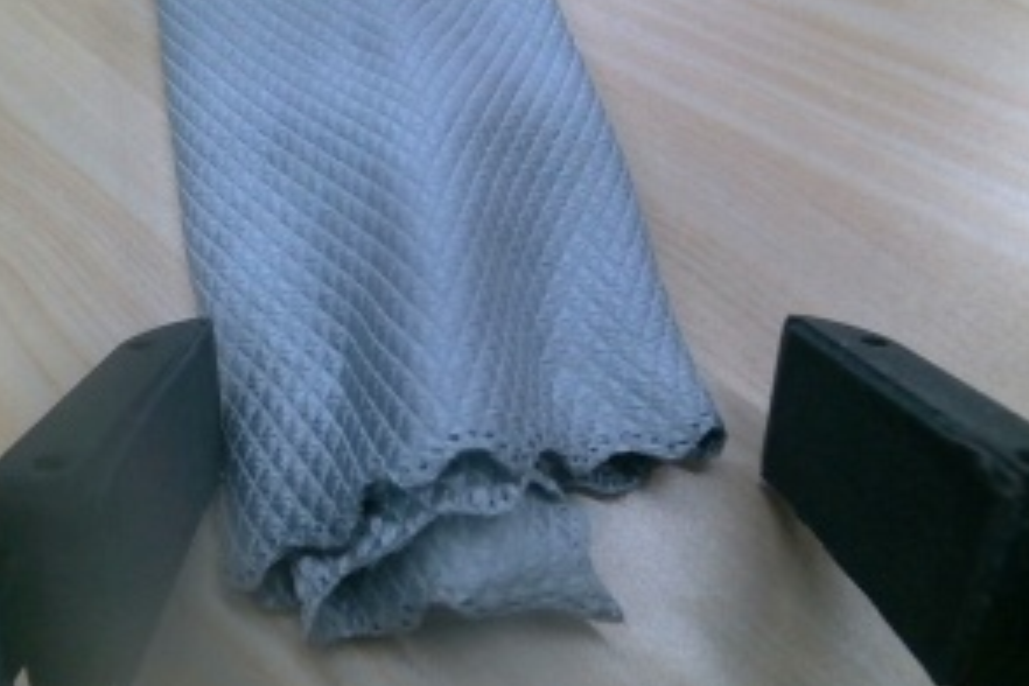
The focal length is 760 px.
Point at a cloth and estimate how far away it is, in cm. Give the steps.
Position in the image: (421, 215)
Endpoints: (198, 287), (642, 228)
Span in pixels = √((642 - 198)² + (287 - 228)²) = 448 px
Actual span ≈ 6.6 cm
Distance = focal length × actual span / span in pixels = 760 × 6.6 / 448 = 11.2 cm
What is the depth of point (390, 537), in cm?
8.9
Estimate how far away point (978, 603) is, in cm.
6.1
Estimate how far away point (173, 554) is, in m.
0.075
